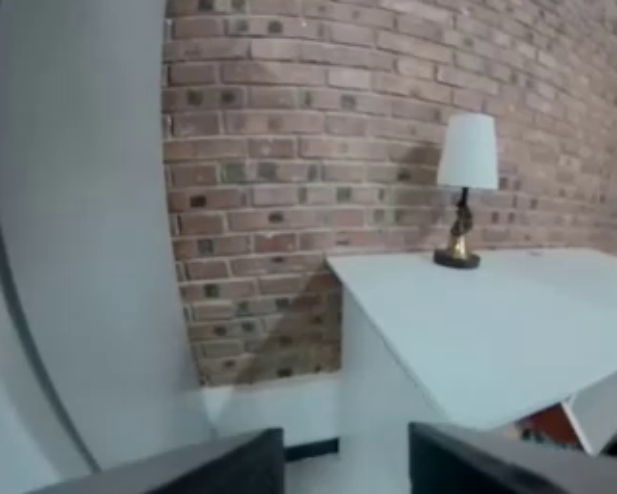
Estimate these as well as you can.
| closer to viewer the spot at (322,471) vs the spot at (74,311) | the spot at (74,311) |
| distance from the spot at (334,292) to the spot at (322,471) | 0.633 metres |
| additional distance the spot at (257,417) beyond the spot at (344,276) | 0.184 metres |
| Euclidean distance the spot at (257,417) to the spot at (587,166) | 1.576 metres |
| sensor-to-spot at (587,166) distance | 0.888 metres |
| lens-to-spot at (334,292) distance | 0.803 metres |
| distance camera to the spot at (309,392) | 0.830 metres |
